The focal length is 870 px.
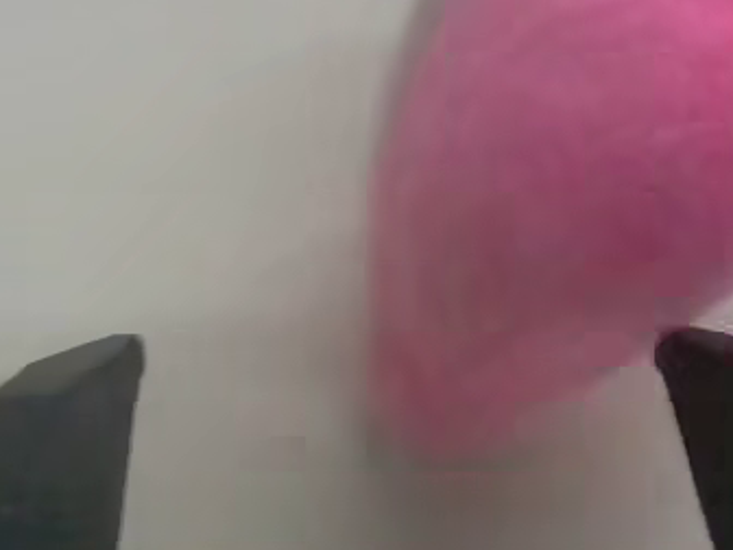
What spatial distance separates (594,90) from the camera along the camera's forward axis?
77mm

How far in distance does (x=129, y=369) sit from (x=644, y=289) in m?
0.054

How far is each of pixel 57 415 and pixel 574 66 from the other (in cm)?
5.4

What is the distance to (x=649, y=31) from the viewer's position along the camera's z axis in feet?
0.253

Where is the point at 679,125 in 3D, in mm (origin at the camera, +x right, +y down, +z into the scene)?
(26, -13, 75)

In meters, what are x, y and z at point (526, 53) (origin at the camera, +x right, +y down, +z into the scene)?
(0.014, -0.020, 0.079)

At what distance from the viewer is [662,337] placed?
94mm

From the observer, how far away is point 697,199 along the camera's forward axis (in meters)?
0.076

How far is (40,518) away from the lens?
0.065m

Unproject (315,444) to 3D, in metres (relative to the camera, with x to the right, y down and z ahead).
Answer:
(-0.008, 0.025, 0.126)

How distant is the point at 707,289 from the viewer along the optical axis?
8.8 centimetres

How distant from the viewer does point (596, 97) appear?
7.7 cm

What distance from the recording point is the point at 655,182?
0.075 m

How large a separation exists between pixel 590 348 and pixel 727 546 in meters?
0.024

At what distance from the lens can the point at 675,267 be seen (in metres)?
0.084
